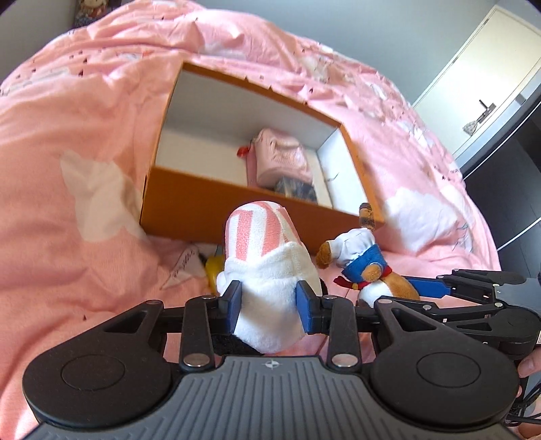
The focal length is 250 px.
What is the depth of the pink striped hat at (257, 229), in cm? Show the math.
Physical size ≈ 4.6 cm
Opposite edges: (225, 242), (289, 218)
Apparent size = √((289 − 225)² + (242 − 218)²) = 68 px
Distance from the camera = focal length × physical size / apparent size = 250 × 4.6 / 68 = 16.9 cm
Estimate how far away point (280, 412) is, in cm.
4.4
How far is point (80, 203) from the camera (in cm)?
19.6
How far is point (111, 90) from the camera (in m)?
0.281
